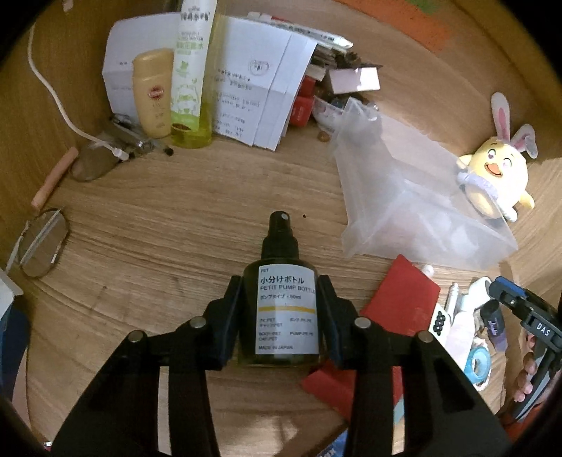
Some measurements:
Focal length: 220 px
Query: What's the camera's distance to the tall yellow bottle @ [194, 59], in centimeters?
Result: roughly 13.2 cm
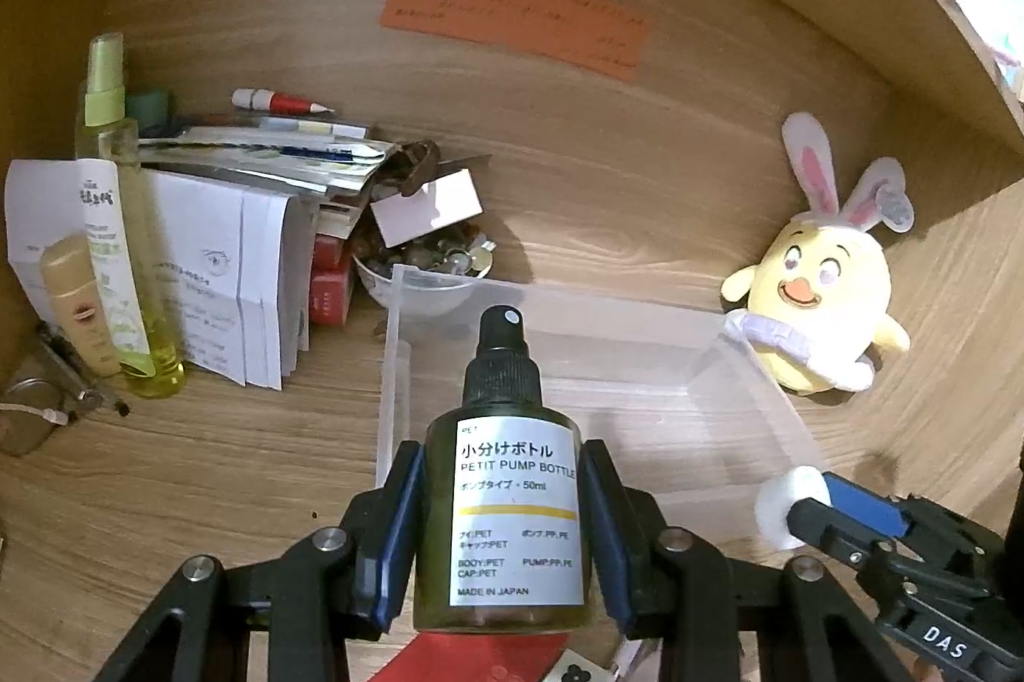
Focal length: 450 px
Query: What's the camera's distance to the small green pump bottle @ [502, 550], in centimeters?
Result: roughly 8.0 cm
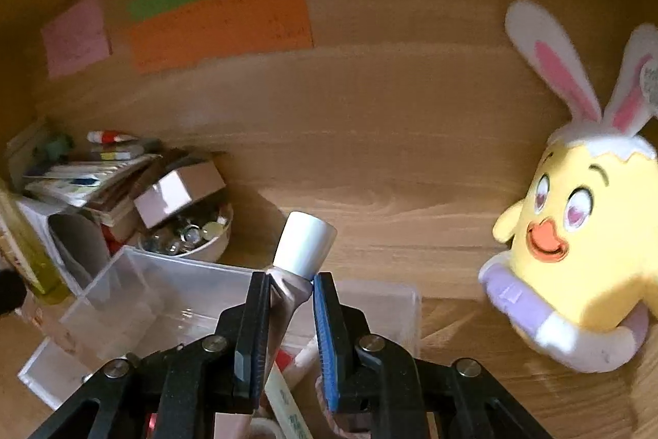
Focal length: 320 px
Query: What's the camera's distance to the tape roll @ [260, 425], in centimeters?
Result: roughly 16.9 cm
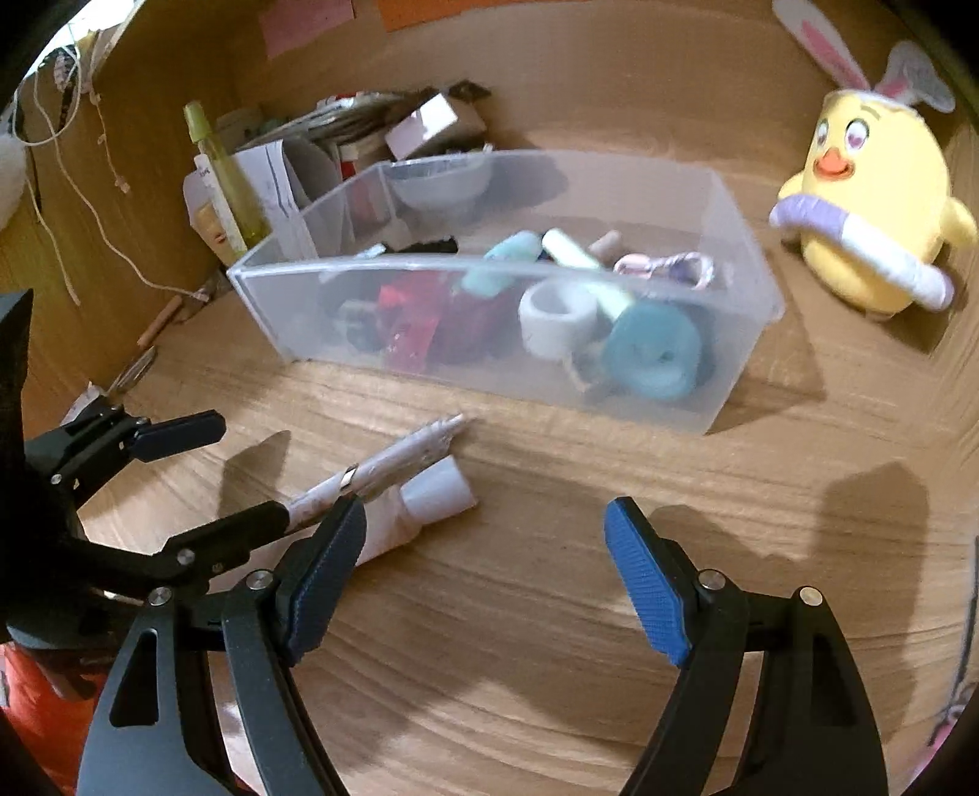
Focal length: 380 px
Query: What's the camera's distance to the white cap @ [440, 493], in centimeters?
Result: roughly 13.3 cm
